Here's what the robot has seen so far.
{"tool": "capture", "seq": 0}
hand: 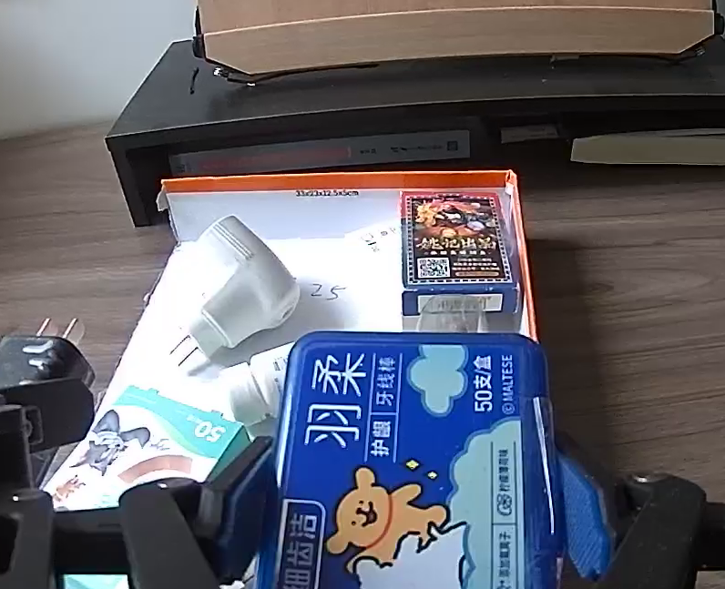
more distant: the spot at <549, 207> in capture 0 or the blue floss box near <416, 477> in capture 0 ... The spot at <549, 207> in capture 0
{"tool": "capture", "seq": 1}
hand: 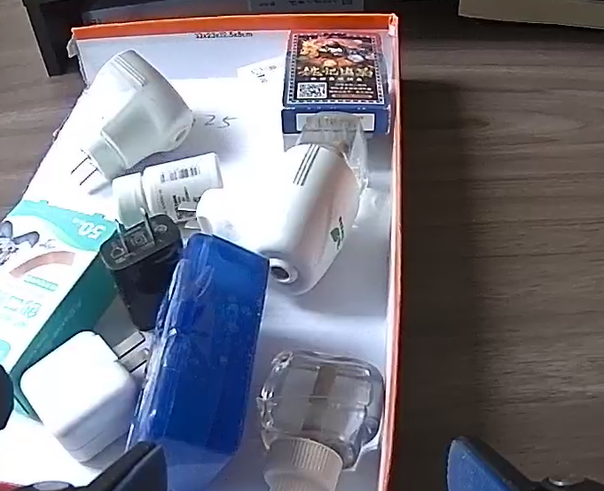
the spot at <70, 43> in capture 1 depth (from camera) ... 45 centimeters
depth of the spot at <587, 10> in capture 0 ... 44 centimeters
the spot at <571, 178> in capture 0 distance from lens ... 48 centimeters
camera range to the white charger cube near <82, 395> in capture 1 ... 25 centimeters
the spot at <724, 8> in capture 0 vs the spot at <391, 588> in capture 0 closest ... The spot at <391, 588> in capture 0
